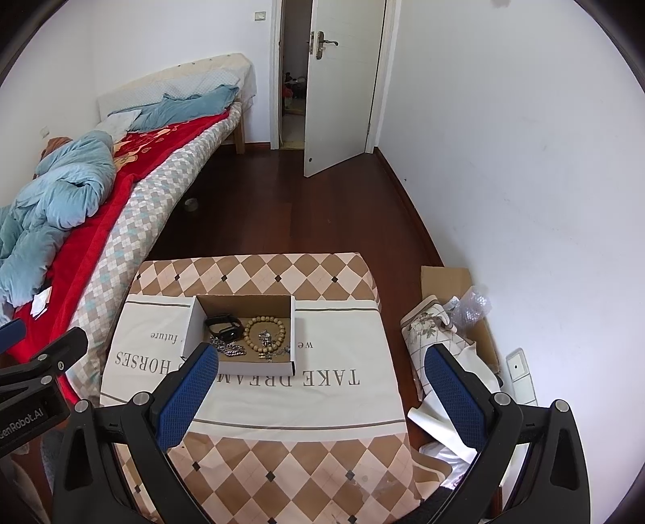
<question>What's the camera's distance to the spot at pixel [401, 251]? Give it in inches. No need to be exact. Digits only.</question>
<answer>50</answer>
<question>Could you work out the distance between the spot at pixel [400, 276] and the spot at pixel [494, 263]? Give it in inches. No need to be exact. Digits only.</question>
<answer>19</answer>
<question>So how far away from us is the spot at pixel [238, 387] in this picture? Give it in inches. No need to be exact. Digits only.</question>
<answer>15</answer>
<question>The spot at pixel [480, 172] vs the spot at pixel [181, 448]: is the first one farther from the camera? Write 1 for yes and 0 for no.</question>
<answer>1</answer>
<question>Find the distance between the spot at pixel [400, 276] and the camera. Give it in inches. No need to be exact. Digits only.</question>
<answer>46</answer>
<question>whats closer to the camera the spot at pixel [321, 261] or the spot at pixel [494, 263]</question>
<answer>spot at pixel [321, 261]</answer>
